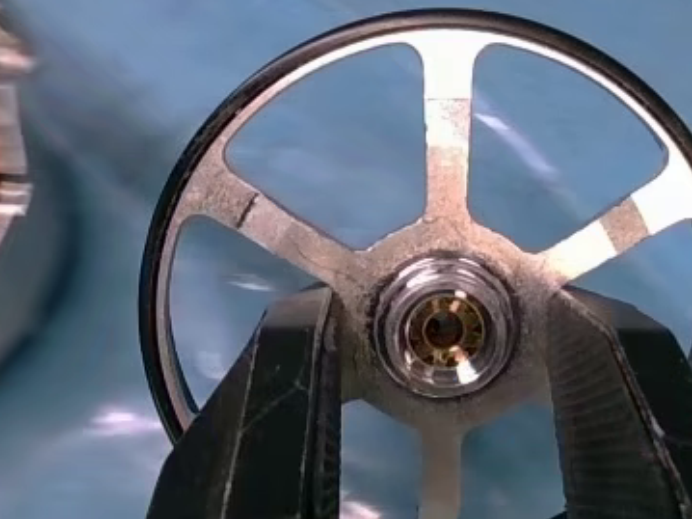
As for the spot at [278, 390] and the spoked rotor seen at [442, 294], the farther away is the spoked rotor seen at [442, 294].
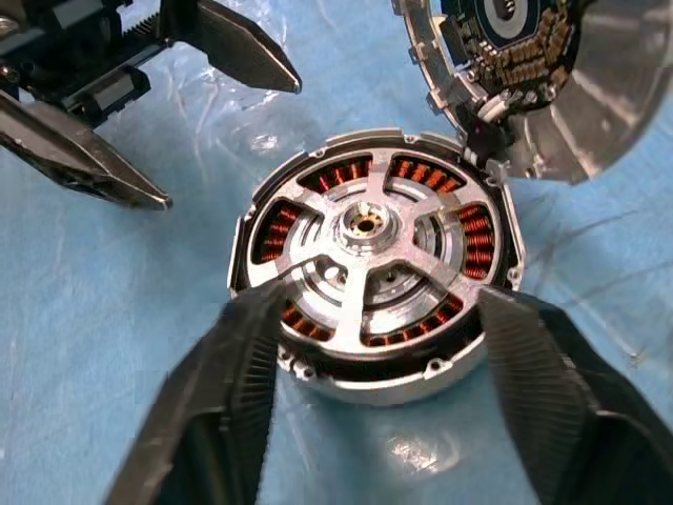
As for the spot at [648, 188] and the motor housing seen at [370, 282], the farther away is the spot at [648, 188].
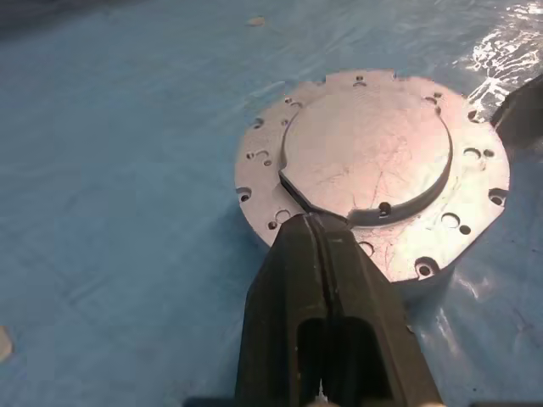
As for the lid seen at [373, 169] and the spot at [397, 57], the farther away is the spot at [397, 57].
